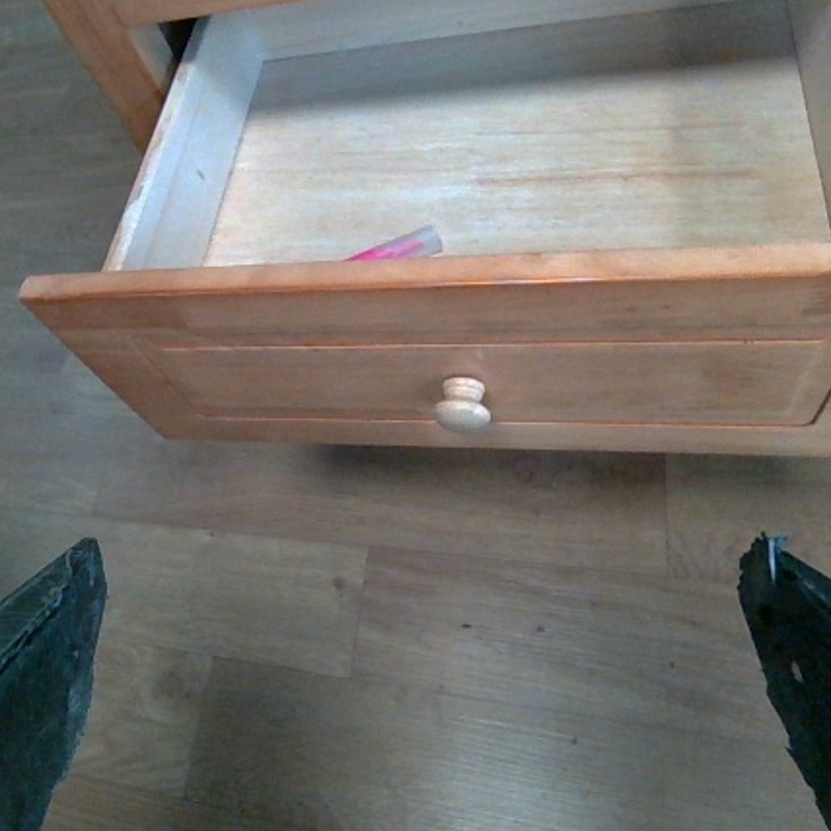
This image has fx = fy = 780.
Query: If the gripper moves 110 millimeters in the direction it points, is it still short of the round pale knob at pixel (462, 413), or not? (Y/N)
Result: Y
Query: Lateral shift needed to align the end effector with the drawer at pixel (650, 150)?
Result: Approximately 158 millimeters to the right.
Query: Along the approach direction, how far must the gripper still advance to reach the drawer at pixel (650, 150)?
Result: Close to 353 millimeters.
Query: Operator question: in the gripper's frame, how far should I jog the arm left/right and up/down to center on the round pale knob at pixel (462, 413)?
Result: Move the gripper 42 millimeters to the right and 108 millimeters down.
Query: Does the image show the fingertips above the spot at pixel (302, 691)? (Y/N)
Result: Y.
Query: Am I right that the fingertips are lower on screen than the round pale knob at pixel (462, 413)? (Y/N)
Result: Y.
